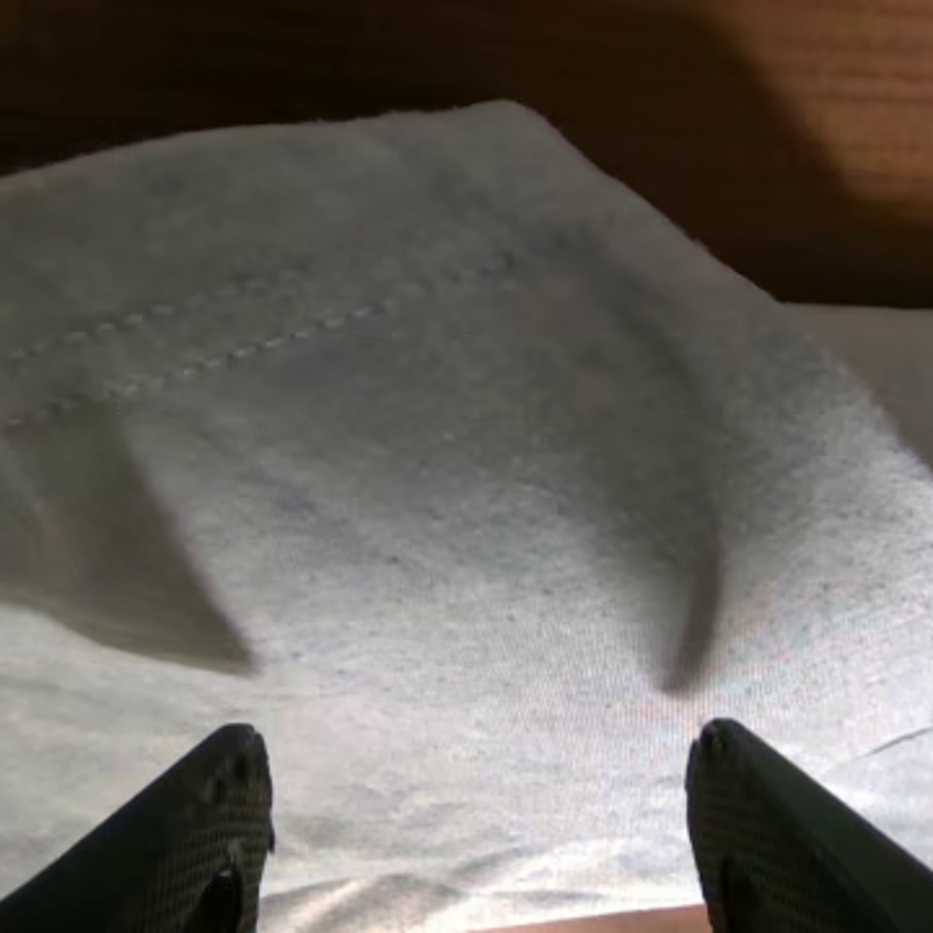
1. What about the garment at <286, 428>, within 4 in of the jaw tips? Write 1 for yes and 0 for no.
1
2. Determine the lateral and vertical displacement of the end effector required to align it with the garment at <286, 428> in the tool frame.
left by 0.9 in and up by 1.2 in
